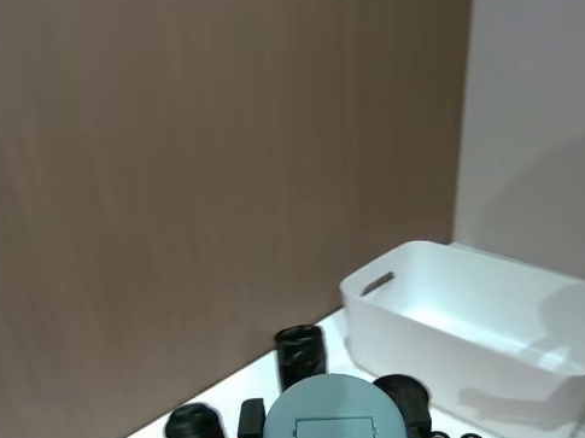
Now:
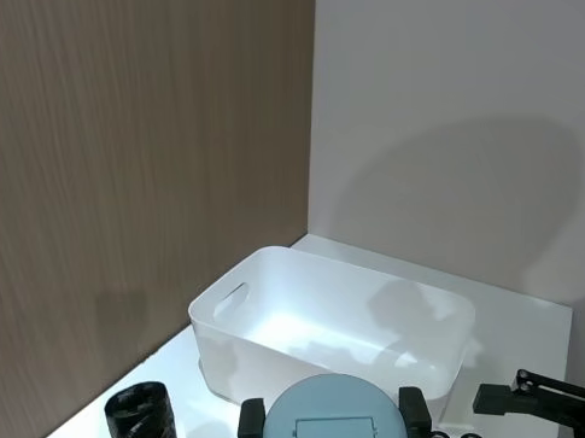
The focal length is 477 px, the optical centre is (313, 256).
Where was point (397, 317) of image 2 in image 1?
[543, 314]
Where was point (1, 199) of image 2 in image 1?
[206, 178]
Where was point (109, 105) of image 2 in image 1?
[287, 107]
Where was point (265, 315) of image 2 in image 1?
[409, 306]
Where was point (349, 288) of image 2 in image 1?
[493, 283]
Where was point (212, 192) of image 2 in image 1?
[366, 190]
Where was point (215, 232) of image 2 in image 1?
[366, 227]
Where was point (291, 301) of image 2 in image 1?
[434, 294]
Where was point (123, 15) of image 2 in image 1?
[304, 34]
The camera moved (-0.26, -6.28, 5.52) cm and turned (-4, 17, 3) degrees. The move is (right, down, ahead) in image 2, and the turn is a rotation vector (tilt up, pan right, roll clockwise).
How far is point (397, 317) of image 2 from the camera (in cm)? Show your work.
Same point in image 1: (543, 314)
Lens distortion: small
Corrected for the turn = (543, 314) rotated by (4, -17, -3) degrees = (387, 269)
Disparity in y = 269 - 317 = -48 px
Pixels from centre = 269 - 256 = 13 px
Depth = (focal length * move down - pixels from centre * move ahead) / disparity = (477 * (-6.28) - 13 * 5.52) / (-48) = (-2995.56 - 71.76) / (-48) = -3067.32 / (-48) = 63.9 cm
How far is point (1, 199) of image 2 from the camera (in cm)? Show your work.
Same point in image 1: (206, 178)
Lens distortion: small
Corrected for the turn = (206, 178) rotated by (4, -17, -3) degrees = (33, 142)
Disparity in y = 142 - 199 = -57 px
Pixels from centre = 142 - 256 = -114 px
Depth = (focal length * move down - pixels from centre * move ahead) / disparity = (477 * (-6.28) - (-114) * 5.52) / (-57) = (-2995.56 - (-629.28)) / (-57) = -2366.28 / (-57) = 41.5 cm
